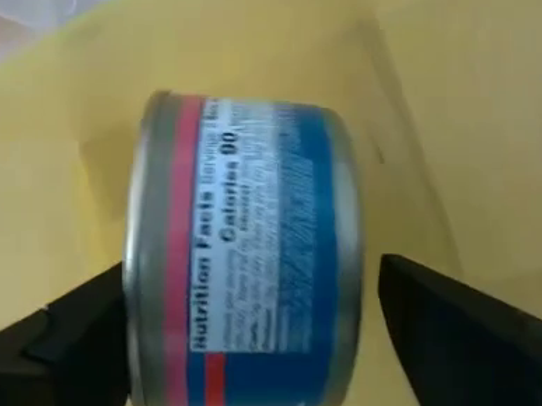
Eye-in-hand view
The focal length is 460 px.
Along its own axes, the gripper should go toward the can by 0.7 cm left and 1.6 cm up.
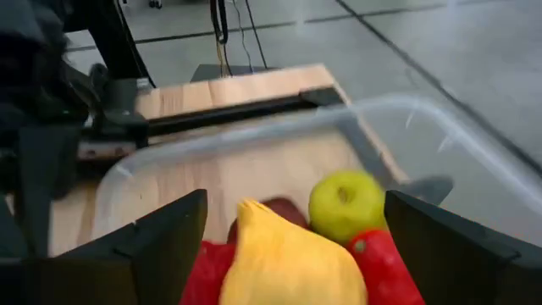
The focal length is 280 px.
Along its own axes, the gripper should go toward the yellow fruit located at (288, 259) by 0.2 cm left and 4.2 cm down.
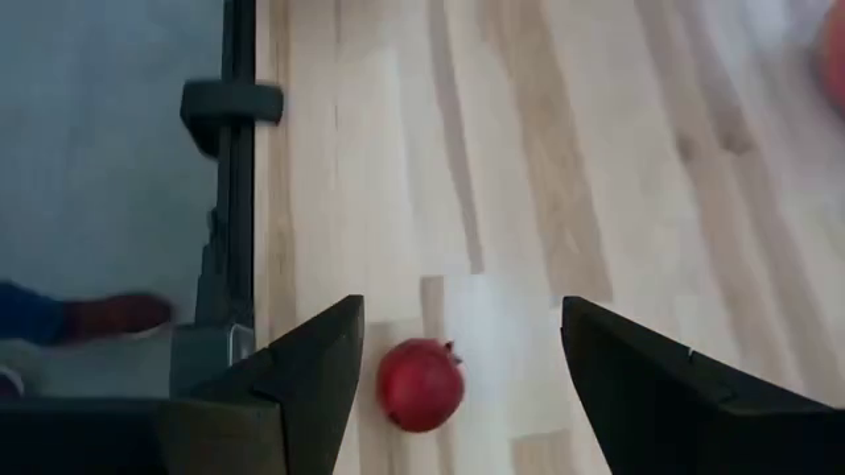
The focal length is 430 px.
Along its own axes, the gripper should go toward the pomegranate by 1.0 cm left and 8.7 cm down.
